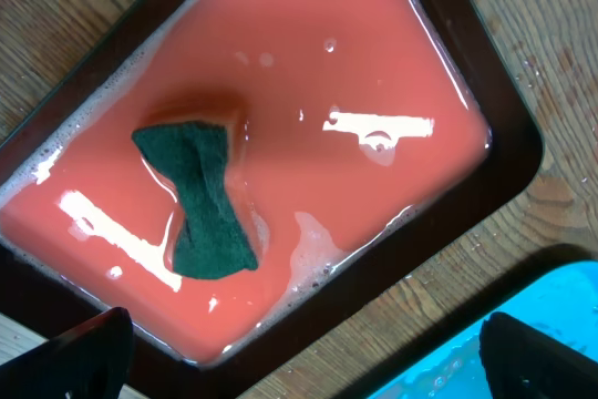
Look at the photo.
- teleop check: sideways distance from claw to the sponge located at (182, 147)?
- 5.9 cm left.
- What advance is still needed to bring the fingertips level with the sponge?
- ~9.3 cm.
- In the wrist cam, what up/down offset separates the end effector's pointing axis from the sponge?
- 2.0 cm up.
